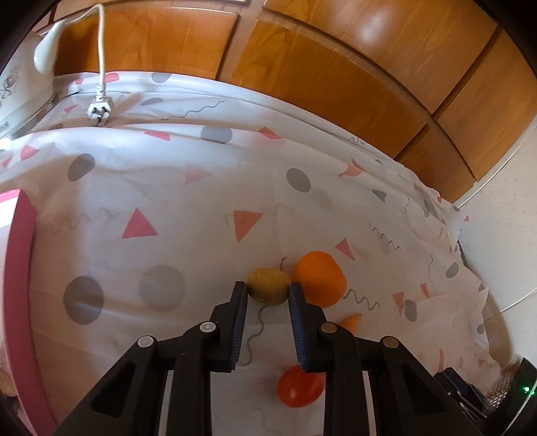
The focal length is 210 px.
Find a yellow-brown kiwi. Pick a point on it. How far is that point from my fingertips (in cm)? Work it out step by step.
Where the fingertips would meet: at (266, 286), depth ~ 13.1 cm
Yellow-brown kiwi: at (269, 290), depth ~ 12.3 cm
Ahead = object depth - fingertip depth = 12.3 - 13.1 = -0.8 cm
Right of the fingertips ~ 0.2 cm
Down from the fingertips ~ 0.0 cm
Total distance = sqrt(ahead**2 + right**2 + down**2) = sqrt((-0.8)**2 + 0.2**2 + 0.0**2) = 0.8 cm
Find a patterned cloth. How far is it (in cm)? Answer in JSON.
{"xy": [168, 201], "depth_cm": 14.2}
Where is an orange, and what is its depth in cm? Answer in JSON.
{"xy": [319, 278], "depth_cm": 12.9}
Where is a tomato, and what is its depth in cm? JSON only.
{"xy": [300, 386], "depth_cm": 9.1}
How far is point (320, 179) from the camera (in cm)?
22.3
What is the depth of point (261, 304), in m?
0.133
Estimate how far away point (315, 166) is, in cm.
21.9
